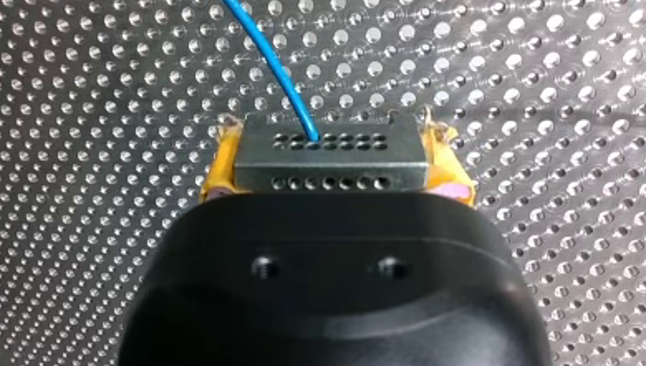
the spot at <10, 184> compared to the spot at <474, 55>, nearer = spot at <474, 55>
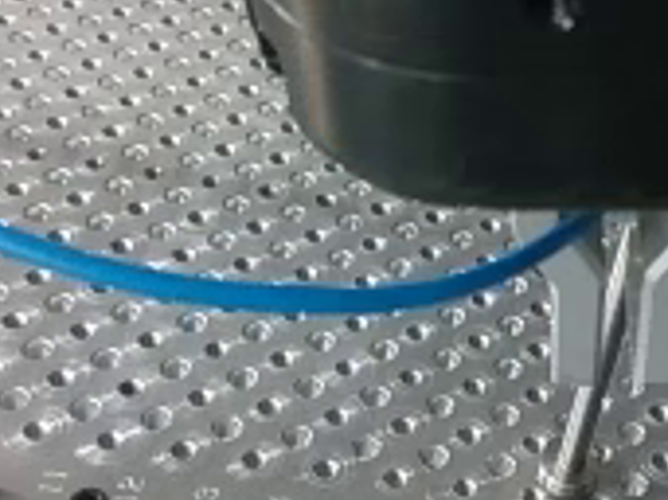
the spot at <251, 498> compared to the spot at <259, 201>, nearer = spot at <251, 498>
